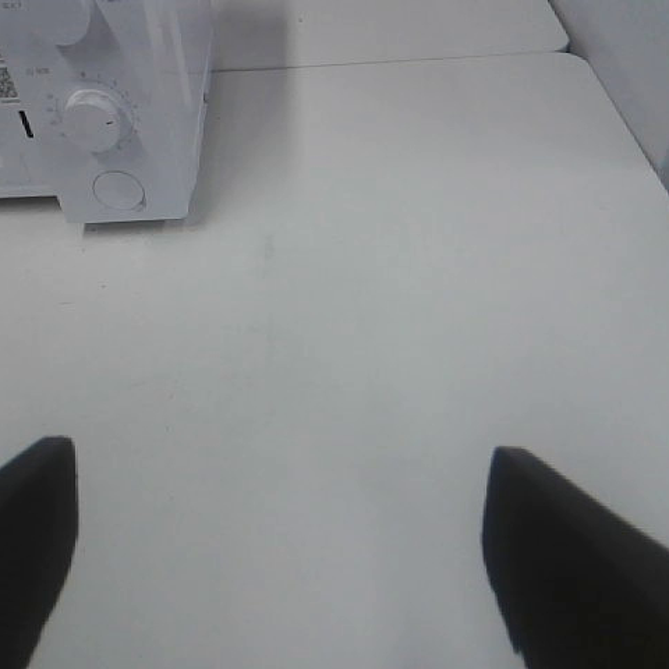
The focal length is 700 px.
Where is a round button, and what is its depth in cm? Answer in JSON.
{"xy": [117, 188], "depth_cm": 49.4}
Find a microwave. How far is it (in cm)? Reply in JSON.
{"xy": [81, 105], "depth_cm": 43.0}
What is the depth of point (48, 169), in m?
0.479
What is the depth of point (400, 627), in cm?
33.2
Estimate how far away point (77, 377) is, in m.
0.445
